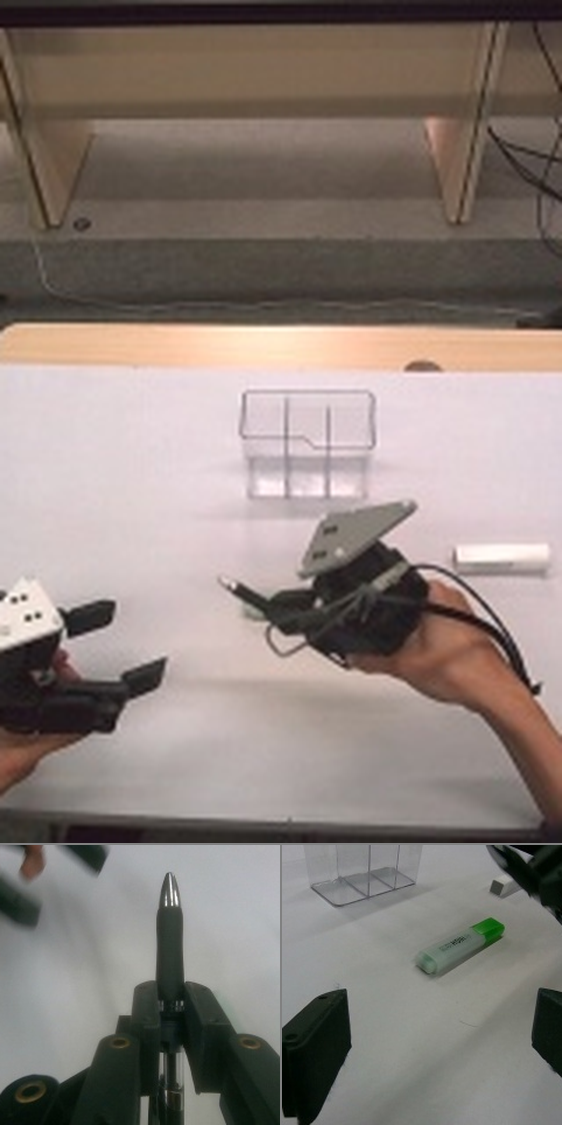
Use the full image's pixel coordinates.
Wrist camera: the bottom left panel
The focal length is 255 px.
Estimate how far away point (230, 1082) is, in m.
0.066
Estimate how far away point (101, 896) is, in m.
0.277
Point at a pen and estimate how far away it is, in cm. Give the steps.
Pixel: (169, 944)
Edge pixels: (170, 873), (170, 1000)
Apparent span = 1000 − 873 = 127 px
Actual span ≈ 4.5 cm
Depth = focal length × actual span ÷ apparent span = 255 × 4.5 ÷ 127 = 9.0 cm
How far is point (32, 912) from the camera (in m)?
0.146
